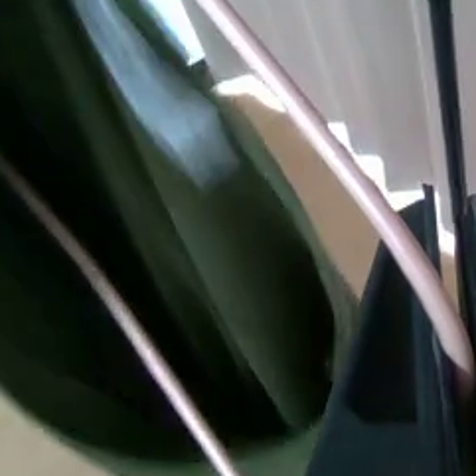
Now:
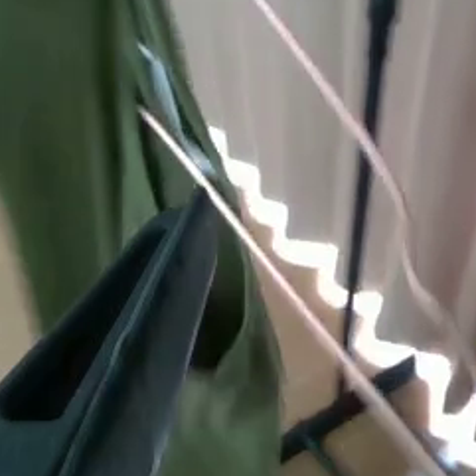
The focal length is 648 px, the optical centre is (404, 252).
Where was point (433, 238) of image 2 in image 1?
out of view
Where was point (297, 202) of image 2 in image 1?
[391, 154]
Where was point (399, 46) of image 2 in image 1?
out of view
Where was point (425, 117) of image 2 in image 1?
out of view
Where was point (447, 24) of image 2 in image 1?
out of view
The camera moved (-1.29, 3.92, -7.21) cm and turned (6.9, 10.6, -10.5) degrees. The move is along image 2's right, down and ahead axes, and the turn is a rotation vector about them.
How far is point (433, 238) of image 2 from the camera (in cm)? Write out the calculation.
In image 1: out of view, so can't triangulate
Depth ≈ 108.1 cm
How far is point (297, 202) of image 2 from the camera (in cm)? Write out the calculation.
In image 1: (391, 154)
Lens distortion: small
With the camera's turn undone = (391, 154) rotated by (-6.9, -10.6, 10.5) degrees = (282, 220)
Disparity in y = 220 − 202 = 18 px
Pixels from centre = 220 − 252 = -32 px
Depth = (focal length × move down − pixels from centre × move ahead) ÷ disparity = (648 × 3.92 − (-32) × (-7.21)) ÷ 18 = (2540.16 − 230.72) ÷ 18 = 2309.44 ÷ 18 = 128.3 cm
